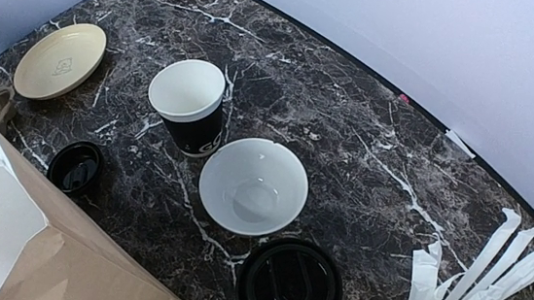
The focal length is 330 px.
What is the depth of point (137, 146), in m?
0.454
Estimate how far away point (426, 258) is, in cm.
16.6
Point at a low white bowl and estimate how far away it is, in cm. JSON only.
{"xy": [253, 185], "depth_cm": 40.8}
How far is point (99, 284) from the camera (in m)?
0.167
